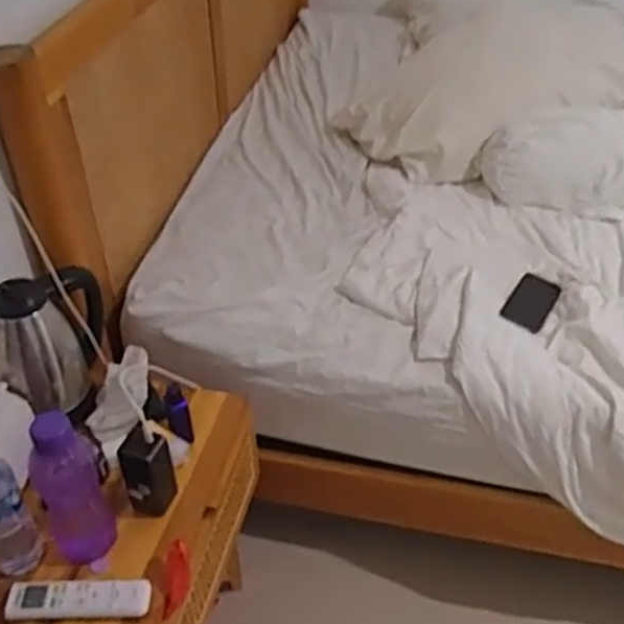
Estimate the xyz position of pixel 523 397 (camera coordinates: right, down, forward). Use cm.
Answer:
(35.7, 14.5, 130.5)

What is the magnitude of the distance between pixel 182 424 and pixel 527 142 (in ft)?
3.389

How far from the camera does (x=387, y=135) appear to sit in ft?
6.355

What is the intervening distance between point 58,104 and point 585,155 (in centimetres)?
113.4

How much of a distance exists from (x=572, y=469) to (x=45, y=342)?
0.891 m

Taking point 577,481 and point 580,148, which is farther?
point 580,148

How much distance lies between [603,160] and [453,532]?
34.09 inches

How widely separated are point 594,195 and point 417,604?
971 millimetres

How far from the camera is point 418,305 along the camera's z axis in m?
1.438

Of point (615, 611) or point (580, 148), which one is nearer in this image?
point (615, 611)

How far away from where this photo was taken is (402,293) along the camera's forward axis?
4.838 feet

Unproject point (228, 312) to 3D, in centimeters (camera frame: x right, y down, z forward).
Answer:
(-15.5, 0.0, 142.0)

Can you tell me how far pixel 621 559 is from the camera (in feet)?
4.809

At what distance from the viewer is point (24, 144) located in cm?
121.0

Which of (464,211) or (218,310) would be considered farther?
(464,211)

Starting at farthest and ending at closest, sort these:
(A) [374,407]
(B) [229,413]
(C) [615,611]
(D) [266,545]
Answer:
(D) [266,545] → (C) [615,611] → (A) [374,407] → (B) [229,413]

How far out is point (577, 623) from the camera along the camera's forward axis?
62.71 inches

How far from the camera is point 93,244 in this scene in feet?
4.700

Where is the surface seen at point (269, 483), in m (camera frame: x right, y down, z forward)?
(-0.086, 0.342, 1.525)

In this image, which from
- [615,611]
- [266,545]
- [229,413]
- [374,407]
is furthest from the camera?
[266,545]

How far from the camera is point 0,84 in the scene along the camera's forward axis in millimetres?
1100

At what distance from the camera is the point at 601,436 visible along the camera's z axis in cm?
127.8

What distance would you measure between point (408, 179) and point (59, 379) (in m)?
0.976
